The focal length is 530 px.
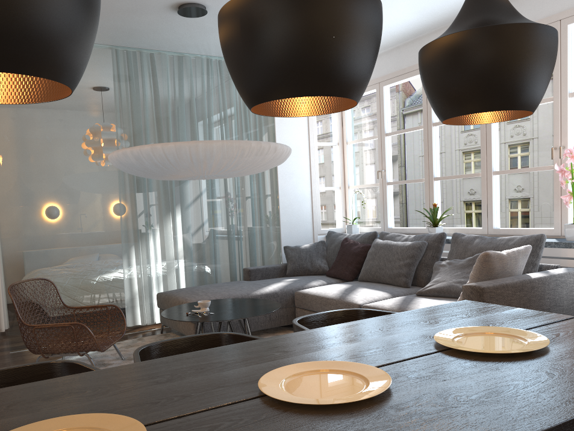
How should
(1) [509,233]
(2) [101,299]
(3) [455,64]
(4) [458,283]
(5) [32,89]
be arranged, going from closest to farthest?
(5) [32,89] → (3) [455,64] → (4) [458,283] → (1) [509,233] → (2) [101,299]

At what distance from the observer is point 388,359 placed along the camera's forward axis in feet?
5.30

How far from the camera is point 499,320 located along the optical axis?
2.07 m

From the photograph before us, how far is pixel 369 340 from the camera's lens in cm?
185

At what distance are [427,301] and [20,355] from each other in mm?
3477

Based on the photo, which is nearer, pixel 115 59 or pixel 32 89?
pixel 32 89

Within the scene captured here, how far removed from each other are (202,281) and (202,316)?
6.99 ft

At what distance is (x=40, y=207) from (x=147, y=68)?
170 centimetres

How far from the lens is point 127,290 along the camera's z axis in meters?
5.20

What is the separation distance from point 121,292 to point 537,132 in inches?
2414

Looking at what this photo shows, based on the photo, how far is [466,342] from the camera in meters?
1.76

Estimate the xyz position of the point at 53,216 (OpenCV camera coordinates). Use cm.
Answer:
(-214, 1, 487)

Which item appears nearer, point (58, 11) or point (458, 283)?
point (58, 11)

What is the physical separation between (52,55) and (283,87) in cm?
50

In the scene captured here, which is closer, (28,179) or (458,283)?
(458,283)

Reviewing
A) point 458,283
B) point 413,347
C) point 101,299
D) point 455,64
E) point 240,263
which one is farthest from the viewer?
point 240,263

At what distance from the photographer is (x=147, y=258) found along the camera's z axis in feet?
17.4

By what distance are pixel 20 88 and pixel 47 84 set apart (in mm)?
61

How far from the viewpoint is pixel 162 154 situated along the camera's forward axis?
12.2 feet

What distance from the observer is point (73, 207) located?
4.96 meters

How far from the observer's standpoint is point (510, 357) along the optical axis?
1582 millimetres

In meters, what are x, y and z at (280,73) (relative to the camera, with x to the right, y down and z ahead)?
(-0.01, -0.32, 1.23)

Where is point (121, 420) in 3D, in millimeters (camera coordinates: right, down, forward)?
(-381, 470, 1188)
